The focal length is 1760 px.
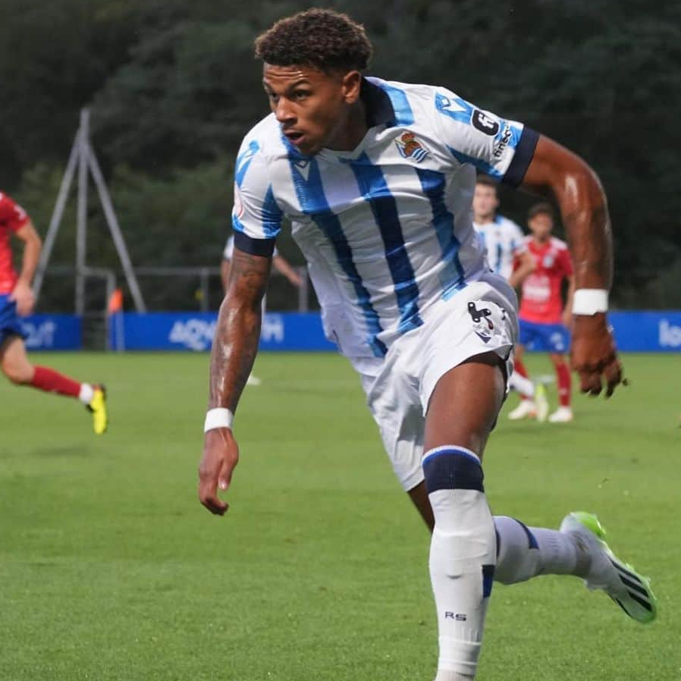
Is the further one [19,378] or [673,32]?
[673,32]

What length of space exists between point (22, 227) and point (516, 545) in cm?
867

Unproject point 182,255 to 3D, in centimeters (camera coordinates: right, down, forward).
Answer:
(-447, -241, 4976)

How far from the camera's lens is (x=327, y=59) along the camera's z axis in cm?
490

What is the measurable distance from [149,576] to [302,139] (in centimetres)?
329

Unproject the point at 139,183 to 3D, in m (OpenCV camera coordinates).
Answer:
(-6.12, -4.76, 53.59)

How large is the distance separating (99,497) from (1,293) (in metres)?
2.89

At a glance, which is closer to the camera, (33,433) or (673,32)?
(33,433)

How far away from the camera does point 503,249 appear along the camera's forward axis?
690 inches

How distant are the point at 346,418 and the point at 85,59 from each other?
49688mm

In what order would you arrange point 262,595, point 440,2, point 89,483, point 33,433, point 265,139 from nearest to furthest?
point 265,139 → point 262,595 → point 89,483 → point 33,433 → point 440,2

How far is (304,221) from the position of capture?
5.32 m

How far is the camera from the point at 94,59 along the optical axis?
2573 inches

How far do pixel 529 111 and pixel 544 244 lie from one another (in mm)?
35106

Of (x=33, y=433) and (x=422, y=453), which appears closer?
(x=422, y=453)

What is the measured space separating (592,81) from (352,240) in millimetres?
47975

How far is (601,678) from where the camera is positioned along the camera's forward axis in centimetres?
571

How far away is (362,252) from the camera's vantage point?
535cm

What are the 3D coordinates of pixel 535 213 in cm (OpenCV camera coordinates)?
(196, -128, 1775)

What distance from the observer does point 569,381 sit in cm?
1707

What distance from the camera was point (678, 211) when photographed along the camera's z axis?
53508 millimetres

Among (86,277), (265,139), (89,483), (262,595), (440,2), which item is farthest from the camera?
(440,2)

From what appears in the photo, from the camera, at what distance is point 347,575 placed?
7736 millimetres
